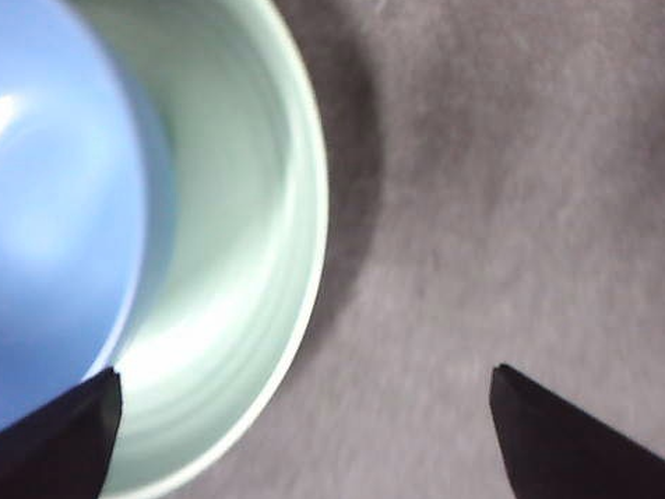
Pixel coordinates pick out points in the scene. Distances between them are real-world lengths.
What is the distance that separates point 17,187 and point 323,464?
0.150m

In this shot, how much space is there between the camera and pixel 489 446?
19.8cm

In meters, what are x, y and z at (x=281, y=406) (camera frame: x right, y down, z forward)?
(-0.017, 0.053, 0.214)

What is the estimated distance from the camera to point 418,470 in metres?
0.204

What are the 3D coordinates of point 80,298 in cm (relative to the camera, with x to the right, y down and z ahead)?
(-9.0, 1.8, 22.3)

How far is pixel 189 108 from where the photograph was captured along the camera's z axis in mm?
214

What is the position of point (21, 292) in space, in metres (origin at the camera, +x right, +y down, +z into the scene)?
(-0.114, 0.016, 0.227)

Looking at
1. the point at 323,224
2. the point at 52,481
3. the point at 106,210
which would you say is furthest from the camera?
the point at 106,210

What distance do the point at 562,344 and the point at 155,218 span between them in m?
0.126

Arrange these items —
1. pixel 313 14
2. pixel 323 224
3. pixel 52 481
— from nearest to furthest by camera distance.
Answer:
pixel 52 481
pixel 323 224
pixel 313 14

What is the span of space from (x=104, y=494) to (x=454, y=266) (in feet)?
0.442

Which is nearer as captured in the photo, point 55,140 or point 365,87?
point 365,87

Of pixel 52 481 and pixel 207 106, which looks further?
pixel 207 106

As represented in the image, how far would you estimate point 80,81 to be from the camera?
0.716 feet

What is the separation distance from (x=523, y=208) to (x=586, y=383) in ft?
0.178

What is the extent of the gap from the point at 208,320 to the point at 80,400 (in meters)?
0.111

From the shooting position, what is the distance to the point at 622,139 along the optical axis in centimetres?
18.3

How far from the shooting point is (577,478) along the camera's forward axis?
3.63 inches

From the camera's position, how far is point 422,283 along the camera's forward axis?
200 mm

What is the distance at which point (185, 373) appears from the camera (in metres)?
0.219

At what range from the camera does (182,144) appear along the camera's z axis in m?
0.215

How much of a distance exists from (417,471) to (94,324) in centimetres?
11.9

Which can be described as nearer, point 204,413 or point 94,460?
point 94,460
